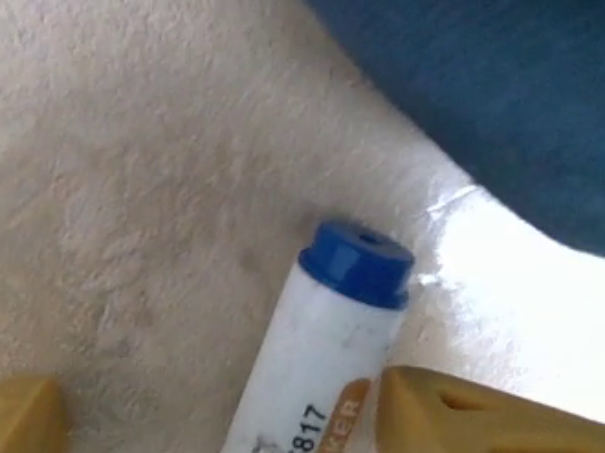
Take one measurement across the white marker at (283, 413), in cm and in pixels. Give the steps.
True span ≈ 1.4 cm
Edge pixels: (242, 397), (348, 438)
Apparent span = √((348 - 242)² + (438 - 397)²) = 114 px
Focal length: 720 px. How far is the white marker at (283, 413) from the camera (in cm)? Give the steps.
Distance from the camera = focal length · true span / apparent span = 720 · 1.4 / 114 = 8.8 cm
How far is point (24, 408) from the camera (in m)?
0.081
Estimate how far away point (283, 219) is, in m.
0.090
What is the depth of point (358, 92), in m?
0.087
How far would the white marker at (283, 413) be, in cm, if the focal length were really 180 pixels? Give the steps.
Distance from the camera = focal length · true span / apparent span = 180 · 1.4 / 114 = 2.2 cm
